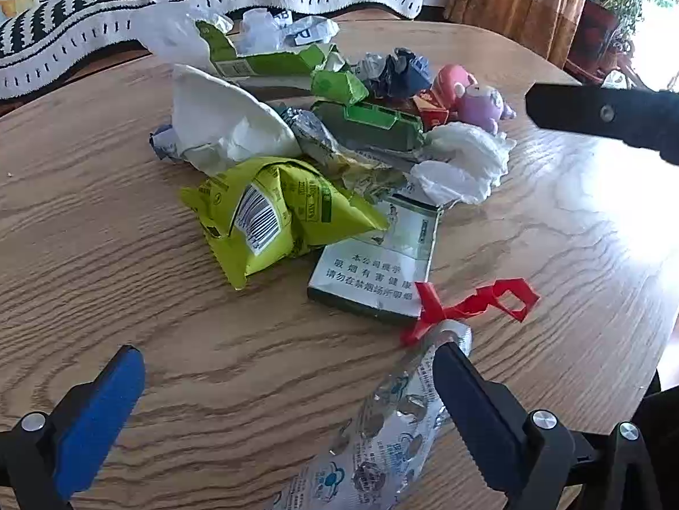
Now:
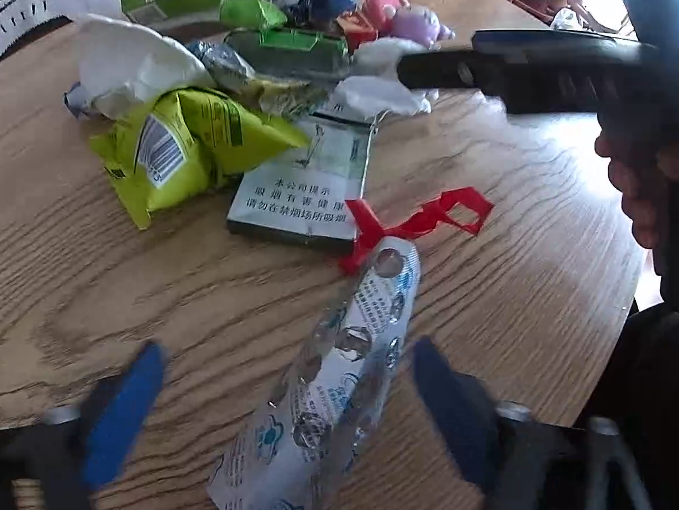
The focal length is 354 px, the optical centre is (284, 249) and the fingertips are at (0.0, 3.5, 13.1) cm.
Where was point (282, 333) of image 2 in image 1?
[347, 391]
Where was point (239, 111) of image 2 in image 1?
[331, 191]
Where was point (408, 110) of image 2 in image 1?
[474, 199]
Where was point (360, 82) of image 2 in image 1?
[434, 168]
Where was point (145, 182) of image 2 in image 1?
[241, 246]
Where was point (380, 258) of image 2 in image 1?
[441, 338]
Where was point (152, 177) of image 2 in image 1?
[251, 244]
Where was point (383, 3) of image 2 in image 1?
[454, 80]
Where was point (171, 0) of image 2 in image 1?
[262, 60]
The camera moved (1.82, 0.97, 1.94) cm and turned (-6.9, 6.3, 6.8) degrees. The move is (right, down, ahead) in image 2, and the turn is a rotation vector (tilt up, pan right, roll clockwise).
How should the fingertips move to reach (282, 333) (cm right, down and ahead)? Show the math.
Match in image 1: (347, 391)
Lens distortion: too large to triangulate
Estimated depth ≈ 13.9 cm
Right of the camera = (x − centre x) × depth / focal length = (282 − 284) × 13.9 / 354 = -0.1 cm
Down from the camera = (y − centre y) × depth / focal length = (333 − 249) × 13.9 / 354 = 3.3 cm
Offset = (right, down, depth) − fingertips = (-0.1, 3.3, 13.9) − (0.0, 3.5, 13.1) = (-0.1, -0.2, 0.8) cm
Is that point where the fingertips would close? maybe
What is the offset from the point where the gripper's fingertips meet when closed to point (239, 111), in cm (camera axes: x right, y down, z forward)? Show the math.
Match in image 1: (331, 191)
Lens distortion: small
With the camera's turn undone = (331, 191) rotated by (6.9, -6.3, -6.8) degrees = (283, 144)
Disparity in x = 283 − 239 = 44 px
Pixels from centre = 283 − 284 = -1 px
Depth = (focal length × move right − pixels from centre × move ahead) / disparity = (354 × 1.82 − (-1) × 1.94) / 44 = (644.28 − (-1.94)) / 44 = 646.22 / 44 = 14.7 cm
Right of the camera ≈ -2.0 cm
Down from the camera ≈ -6.1 cm
Offset = (right, down, depth) − fingertips = (-2.0, -6.1, 14.7) − (0.0, 3.5, 13.1) = (-2.0, -9.6, 1.6) cm
Is that point where the fingertips would close? no
